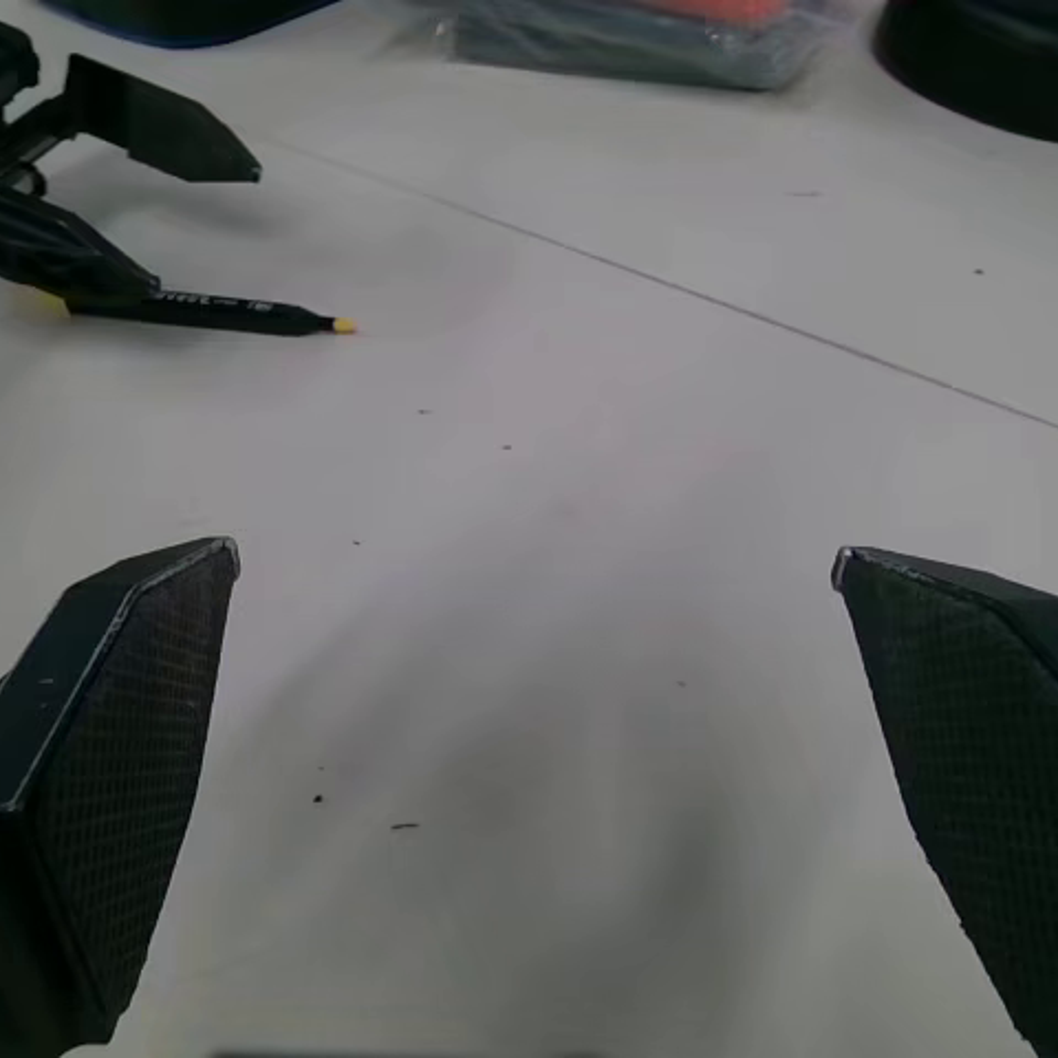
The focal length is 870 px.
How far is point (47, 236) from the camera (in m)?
0.270
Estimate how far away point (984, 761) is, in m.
0.075
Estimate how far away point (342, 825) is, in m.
0.183
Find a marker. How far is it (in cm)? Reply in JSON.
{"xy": [170, 307], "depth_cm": 29.8}
